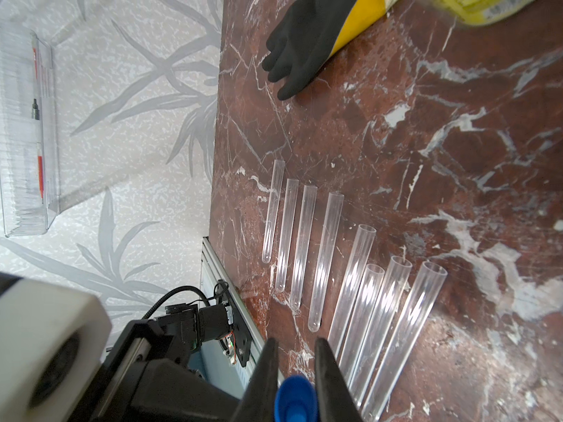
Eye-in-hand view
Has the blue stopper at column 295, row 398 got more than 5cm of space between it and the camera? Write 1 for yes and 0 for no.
1
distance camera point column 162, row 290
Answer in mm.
768mm
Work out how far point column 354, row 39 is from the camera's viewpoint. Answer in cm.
22cm
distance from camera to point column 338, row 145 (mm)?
241mm
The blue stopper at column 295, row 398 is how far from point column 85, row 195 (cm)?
72cm
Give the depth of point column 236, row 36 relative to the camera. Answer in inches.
19in
